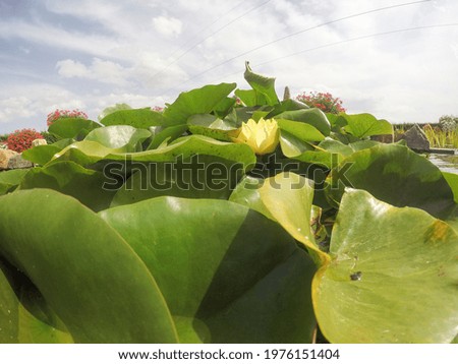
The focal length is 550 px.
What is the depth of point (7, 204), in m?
0.506
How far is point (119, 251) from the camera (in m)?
0.462
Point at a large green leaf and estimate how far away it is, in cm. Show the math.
Pixel: (222, 268)
Endpoints: (114, 207), (313, 323)
Apparent size = sqrt((313 - 114)^2 + (323 - 207)^2) = 230 px
Actual size: about 21.9 cm
Depth = focal length * actual size / apparent size = 550 * 21.9 / 230 = 52.4 cm
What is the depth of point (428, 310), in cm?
50.4
